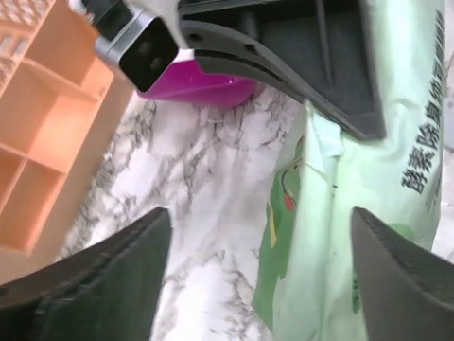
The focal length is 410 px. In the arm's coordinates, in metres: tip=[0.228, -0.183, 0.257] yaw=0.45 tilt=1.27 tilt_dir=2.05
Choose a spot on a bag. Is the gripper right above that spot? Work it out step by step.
Bag: pixel (341, 174)
Spot straight below the gripper: (298, 290)
Gap right in the picture ≈ 0.032 m
Gap up in the picture ≈ 0.030 m
Picture right, in the arm's axes = (cos(yaw), sin(yaw)) = (cos(0.45), sin(0.45)) = (0.900, 0.435)
Picture up, in the arm's axes = (-sin(yaw), cos(yaw)) = (-0.435, 0.900)
Move = gap right × picture right + gap up × picture up = 0.032 × (0.900, 0.435) + 0.030 × (-0.435, 0.900) = (0.016, 0.041) m
New position = tip + move = (0.228, -0.183) + (0.016, 0.041) = (0.244, -0.142) m
Distance to move = √(0.016² + 0.041²) = 0.044 m
Lined up (within 0.02 m)? 0.044 ≥ 0.02, so no
